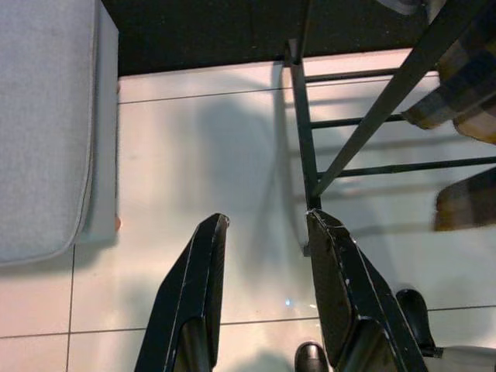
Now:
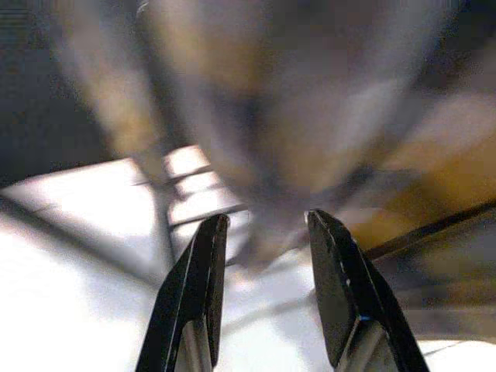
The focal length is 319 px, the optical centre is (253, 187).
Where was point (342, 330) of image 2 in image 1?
on the gripper
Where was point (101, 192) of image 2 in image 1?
[229, 89]
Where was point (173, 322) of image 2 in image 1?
on the gripper
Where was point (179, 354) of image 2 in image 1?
on the gripper
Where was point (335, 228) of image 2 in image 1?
on the gripper
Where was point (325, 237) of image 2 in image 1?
on the gripper
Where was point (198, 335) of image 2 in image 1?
on the gripper
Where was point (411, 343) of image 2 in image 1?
on the gripper
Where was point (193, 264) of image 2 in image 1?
on the gripper
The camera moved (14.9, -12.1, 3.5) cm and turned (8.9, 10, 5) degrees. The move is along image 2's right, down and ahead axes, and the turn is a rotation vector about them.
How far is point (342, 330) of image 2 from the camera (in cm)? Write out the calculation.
Same point in image 1: it moves with the camera, so can't triangulate
Depth ≈ 7.3 cm
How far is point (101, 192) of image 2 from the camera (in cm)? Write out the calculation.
Same point in image 1: (229, 89)
Lens distortion: small
With the camera's turn undone = (229, 89) rotated by (-8.9, -10, -5) degrees = (167, 144)
Parallax in x = 167 - 101 = 66 px
Pixels from centre = 167 - 253 = -86 px
Depth = (focal length × move right - pixels from centre × move ahead) / parallax = (319 × 14.9 - (-86) × 3.5) / 66 = (4753.1 - (-301)) / 66 = 5054.1 / 66 = 76.6 cm
